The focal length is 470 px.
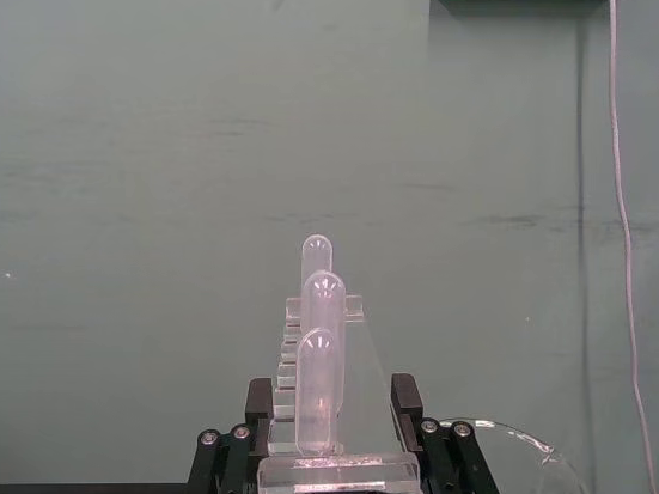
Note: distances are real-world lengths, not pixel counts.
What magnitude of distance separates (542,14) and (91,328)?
81.7cm

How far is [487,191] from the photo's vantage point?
70.6cm

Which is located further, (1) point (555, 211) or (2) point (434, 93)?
(1) point (555, 211)

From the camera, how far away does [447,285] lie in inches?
29.38

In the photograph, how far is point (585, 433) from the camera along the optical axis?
856mm

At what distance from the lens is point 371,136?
677 mm

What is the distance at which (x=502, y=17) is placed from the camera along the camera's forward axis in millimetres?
650

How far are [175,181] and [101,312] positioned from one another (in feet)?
0.809

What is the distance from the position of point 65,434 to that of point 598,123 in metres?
0.986

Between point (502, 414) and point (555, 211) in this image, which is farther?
point (502, 414)

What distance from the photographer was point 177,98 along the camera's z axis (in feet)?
2.122

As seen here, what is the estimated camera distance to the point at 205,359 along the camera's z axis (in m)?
0.766

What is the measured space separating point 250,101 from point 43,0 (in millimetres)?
304

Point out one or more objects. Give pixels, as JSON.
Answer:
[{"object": "tall acrylic stand", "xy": [323, 403]}]

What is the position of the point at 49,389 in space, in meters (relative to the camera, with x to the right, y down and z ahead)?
(-0.461, 0.235, 0.762)

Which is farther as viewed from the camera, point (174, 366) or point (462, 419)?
point (462, 419)

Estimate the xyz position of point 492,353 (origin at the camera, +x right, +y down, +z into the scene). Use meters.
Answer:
(0.267, 0.175, 0.788)

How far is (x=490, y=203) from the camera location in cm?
71.1
